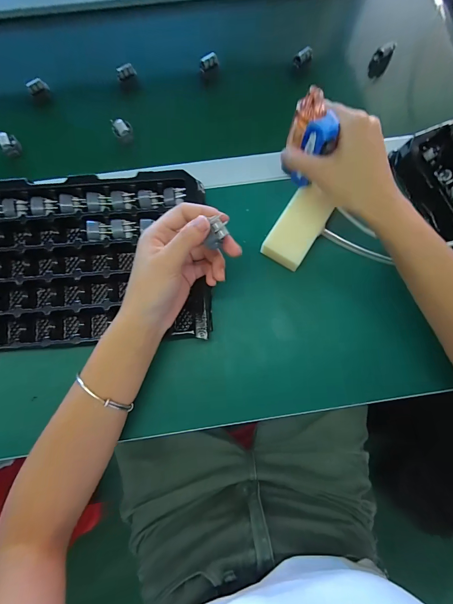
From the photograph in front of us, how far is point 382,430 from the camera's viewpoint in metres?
1.02

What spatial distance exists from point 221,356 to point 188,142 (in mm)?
357

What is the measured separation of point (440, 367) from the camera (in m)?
0.33

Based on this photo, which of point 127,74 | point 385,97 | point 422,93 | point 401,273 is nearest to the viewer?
point 401,273

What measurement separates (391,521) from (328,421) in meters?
0.84

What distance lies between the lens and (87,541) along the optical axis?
0.92m

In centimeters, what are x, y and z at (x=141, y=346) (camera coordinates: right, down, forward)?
(-8.0, 4.2, 28.2)

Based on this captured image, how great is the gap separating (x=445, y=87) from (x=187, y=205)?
0.58m

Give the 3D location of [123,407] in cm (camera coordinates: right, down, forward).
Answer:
(-10.2, 10.4, 29.6)

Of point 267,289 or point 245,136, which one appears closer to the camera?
point 267,289

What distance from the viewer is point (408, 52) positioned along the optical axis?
0.57m

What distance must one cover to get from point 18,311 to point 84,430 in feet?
0.49

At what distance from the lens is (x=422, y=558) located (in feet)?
2.93

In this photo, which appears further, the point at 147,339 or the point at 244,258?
the point at 244,258

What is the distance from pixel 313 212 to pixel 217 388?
0.772 feet

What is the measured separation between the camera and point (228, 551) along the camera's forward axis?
36.6 cm

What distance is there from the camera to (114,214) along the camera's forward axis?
36.0 cm

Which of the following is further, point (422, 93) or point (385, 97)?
point (385, 97)

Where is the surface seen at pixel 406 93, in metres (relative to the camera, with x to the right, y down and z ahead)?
(0.368, -0.426, 0.615)

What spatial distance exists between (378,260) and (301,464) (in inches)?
12.39

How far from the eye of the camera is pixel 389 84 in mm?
631

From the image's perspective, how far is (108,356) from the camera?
0.890ft

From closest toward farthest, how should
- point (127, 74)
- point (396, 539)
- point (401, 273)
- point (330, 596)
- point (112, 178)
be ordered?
point (330, 596), point (401, 273), point (112, 178), point (127, 74), point (396, 539)
